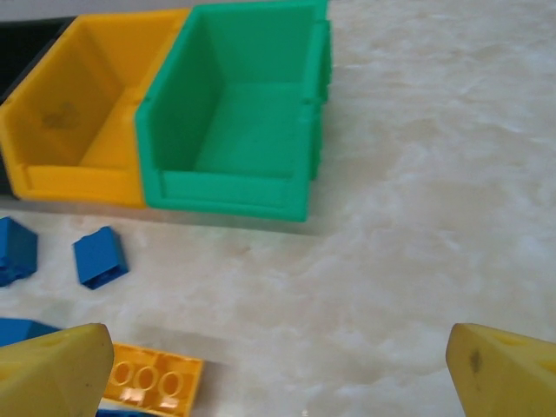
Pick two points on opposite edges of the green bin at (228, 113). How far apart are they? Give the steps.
True size ~ 12.3 cm
Edge pixels: (146, 95), (321, 111)
Apparent size = sqrt((321 - 146)**2 + (111 - 95)**2) = 176 px
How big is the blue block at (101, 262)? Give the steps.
True size ~ 4.1 cm
Edge pixels: (87, 235), (110, 280)
Apparent size = sqrt((110 - 87)**2 + (280 - 235)**2) = 51 px
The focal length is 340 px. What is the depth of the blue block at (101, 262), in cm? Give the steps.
Distance from the camera = focal length * true size / apparent size = 340 * 4.1 / 51 = 27.3 cm
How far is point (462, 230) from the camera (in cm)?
23.6
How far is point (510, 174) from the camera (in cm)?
25.4
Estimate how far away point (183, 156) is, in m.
0.28
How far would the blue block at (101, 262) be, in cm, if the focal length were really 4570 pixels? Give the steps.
Distance from the camera = focal length * true size / apparent size = 4570 * 4.1 / 51 = 367.4 cm
